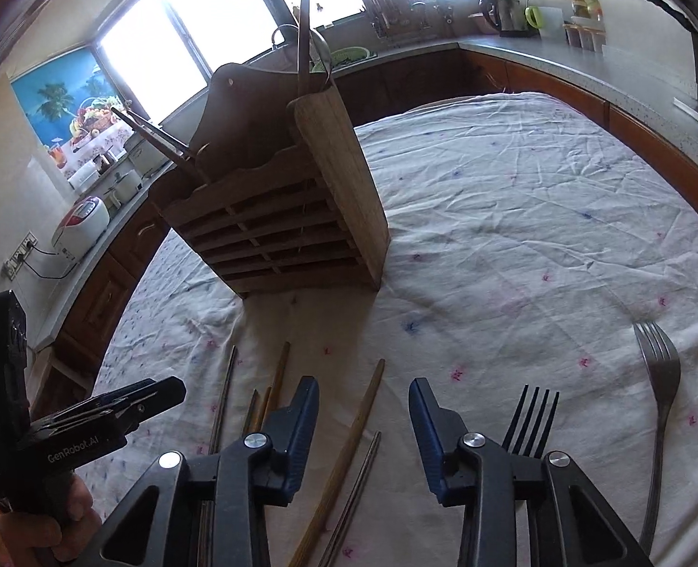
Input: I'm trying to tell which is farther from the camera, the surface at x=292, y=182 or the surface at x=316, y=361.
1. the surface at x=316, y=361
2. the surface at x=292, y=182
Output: 1
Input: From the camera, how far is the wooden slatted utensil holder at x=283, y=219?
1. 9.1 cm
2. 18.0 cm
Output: 2
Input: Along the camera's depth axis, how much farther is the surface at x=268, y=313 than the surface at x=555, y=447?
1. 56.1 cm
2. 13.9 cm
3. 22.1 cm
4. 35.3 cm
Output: 2
